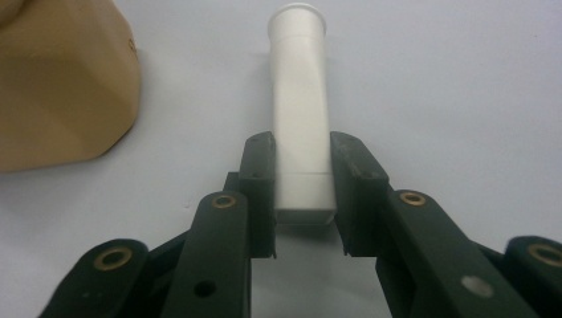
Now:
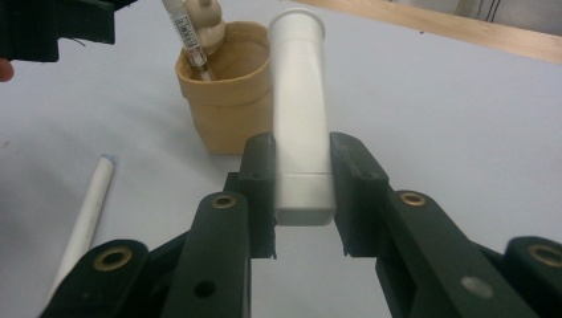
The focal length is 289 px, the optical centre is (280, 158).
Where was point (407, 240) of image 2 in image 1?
on the gripper
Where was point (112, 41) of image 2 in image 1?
moved
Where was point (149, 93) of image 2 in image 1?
out of view
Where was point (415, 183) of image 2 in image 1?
[397, 165]
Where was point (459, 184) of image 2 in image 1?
[468, 154]
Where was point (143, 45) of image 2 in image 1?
out of view
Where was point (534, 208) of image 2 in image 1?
out of view
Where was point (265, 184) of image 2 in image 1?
on the gripper
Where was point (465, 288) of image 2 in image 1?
on the gripper
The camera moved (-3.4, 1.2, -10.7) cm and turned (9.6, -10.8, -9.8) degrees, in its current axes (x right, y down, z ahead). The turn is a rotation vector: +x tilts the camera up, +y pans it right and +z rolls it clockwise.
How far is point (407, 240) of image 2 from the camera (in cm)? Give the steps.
Match in image 1: it moves with the camera, so can't triangulate
Estimated depth ≈ 5.3 cm
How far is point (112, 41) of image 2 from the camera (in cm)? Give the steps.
Match in image 1: it moved, so can't triangulate
Estimated depth ≈ 17.5 cm
